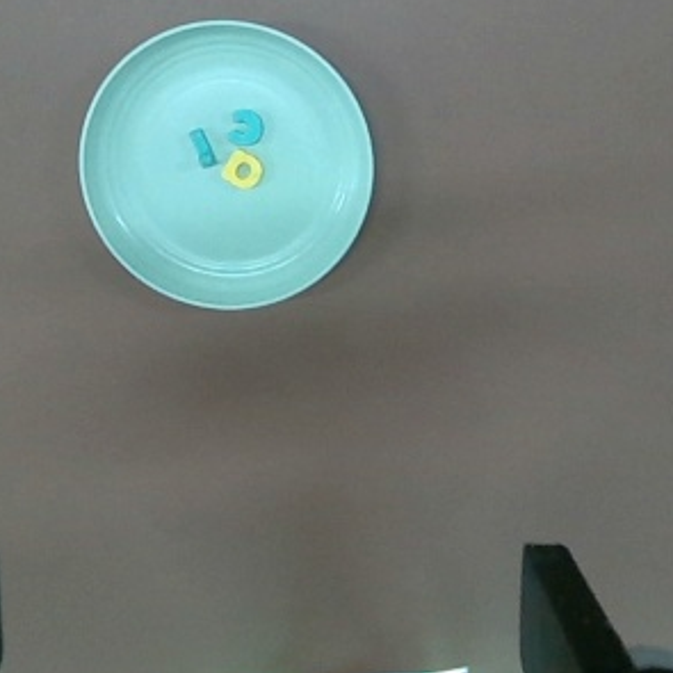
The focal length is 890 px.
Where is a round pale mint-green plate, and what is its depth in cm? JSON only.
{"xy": [213, 242], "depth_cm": 62.4}
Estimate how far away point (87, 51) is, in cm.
60.1
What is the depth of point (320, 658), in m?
0.72
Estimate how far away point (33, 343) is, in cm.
65.2
